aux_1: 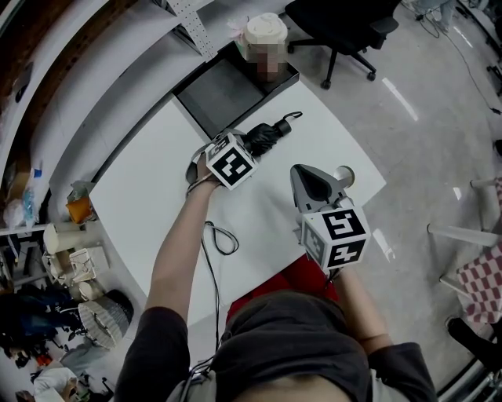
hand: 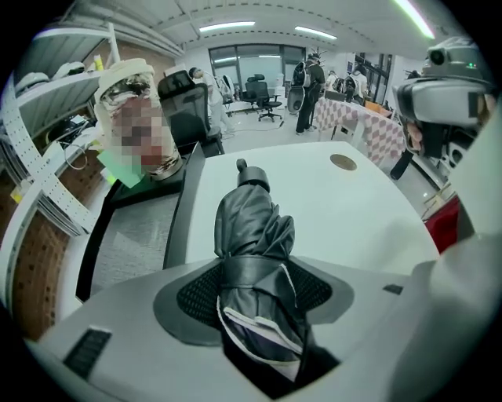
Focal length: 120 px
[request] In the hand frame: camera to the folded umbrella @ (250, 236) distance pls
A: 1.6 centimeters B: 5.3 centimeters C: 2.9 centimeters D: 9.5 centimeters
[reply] D: 9.5 centimeters
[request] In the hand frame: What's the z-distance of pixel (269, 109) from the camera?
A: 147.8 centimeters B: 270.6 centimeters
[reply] B: 270.6 centimeters
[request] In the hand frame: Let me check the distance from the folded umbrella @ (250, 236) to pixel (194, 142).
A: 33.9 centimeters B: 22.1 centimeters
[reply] B: 22.1 centimeters
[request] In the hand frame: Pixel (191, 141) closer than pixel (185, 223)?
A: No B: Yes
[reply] A: No
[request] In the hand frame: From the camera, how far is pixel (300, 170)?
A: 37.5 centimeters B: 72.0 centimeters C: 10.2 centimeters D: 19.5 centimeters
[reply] D: 19.5 centimeters
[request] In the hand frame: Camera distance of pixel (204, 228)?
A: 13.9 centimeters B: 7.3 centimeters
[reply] A: 13.9 centimeters
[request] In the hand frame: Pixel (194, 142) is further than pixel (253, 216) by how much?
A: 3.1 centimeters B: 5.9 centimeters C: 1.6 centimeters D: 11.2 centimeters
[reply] D: 11.2 centimeters
